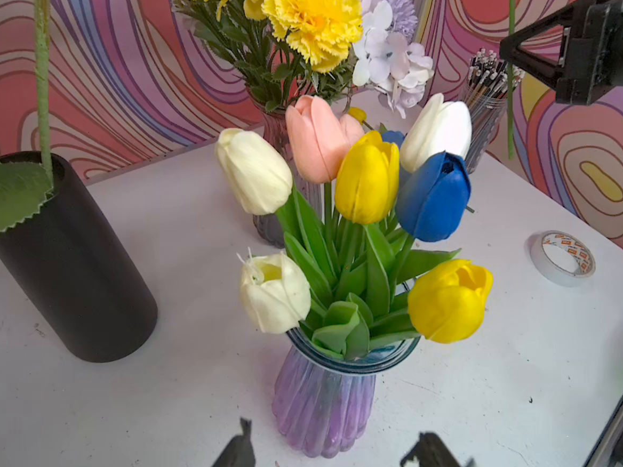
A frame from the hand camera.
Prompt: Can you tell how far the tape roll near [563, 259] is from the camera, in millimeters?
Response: Close to 552 mm.

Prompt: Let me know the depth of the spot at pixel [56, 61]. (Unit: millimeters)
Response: Roughly 510 mm.

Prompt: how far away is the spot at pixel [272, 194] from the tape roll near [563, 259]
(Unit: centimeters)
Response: Just about 56 cm.

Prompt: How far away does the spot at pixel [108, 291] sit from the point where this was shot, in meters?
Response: It's roughly 0.35 m from the lens.

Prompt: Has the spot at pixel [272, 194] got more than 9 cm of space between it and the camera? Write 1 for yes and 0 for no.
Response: 1

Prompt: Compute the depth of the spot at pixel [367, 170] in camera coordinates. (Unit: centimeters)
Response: Approximately 17 cm.

